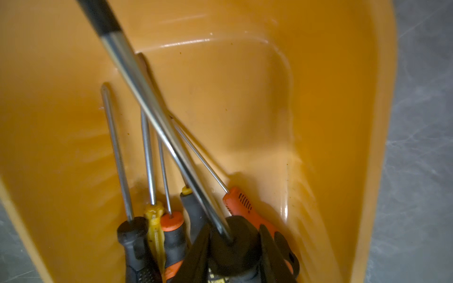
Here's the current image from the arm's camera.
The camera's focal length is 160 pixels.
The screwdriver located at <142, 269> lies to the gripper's left.
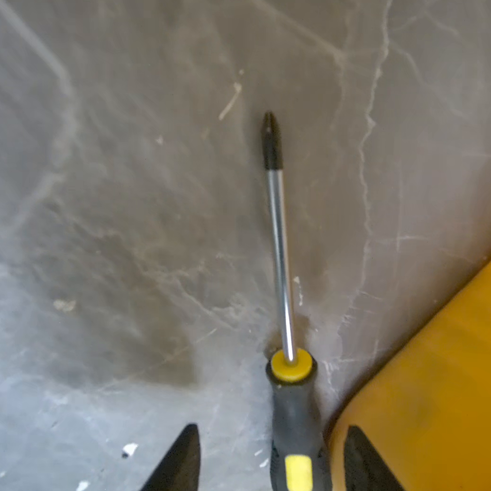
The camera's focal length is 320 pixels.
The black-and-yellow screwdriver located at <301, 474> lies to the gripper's right.
